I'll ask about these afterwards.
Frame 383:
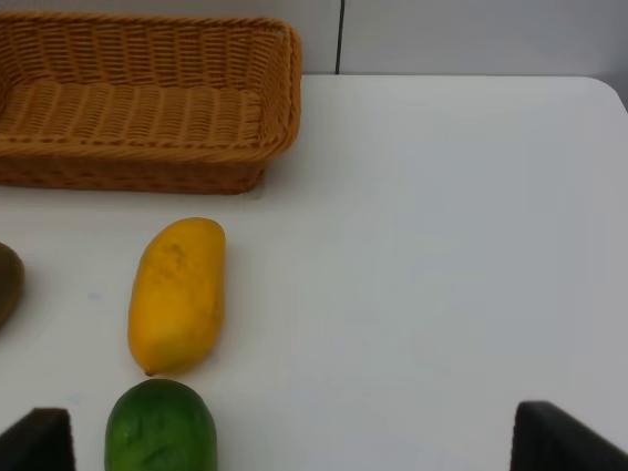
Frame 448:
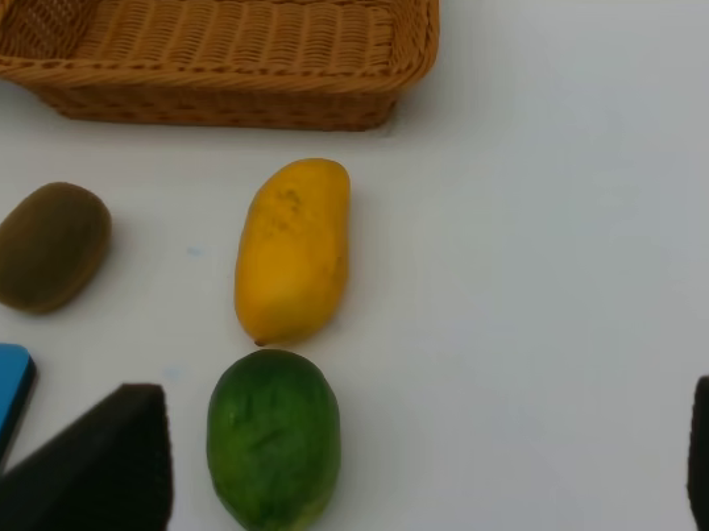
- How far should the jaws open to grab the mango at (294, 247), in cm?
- Something like 5.8 centimetres.
